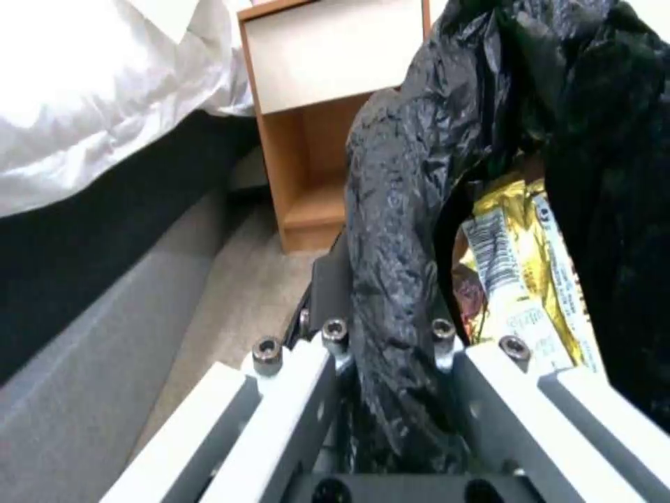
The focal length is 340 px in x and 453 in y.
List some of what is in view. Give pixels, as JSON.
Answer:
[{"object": "gold-silver foil wrapper", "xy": [520, 279]}, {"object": "crinkly black bag", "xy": [398, 209]}]

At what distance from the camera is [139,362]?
0.544 meters

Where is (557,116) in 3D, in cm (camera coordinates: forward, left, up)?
(15.0, -9.9, 4.5)

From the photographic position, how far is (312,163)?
113.7cm

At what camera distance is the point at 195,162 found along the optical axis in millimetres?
698

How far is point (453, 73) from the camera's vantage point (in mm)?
124

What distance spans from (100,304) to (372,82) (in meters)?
0.568

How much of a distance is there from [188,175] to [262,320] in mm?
263

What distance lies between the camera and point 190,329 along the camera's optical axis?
73.2 centimetres

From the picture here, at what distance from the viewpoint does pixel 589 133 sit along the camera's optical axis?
161 millimetres

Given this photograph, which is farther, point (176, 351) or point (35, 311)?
point (176, 351)

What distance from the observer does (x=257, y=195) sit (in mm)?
1241

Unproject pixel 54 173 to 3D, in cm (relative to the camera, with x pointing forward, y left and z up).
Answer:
(36.8, 30.5, 6.3)

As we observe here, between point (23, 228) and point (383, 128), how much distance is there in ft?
1.431

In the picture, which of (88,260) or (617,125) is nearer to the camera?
(617,125)

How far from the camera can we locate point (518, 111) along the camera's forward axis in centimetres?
14.6

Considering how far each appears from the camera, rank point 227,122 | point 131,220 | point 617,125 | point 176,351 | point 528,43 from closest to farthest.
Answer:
1. point 528,43
2. point 617,125
3. point 131,220
4. point 176,351
5. point 227,122

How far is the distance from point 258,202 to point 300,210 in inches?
14.22
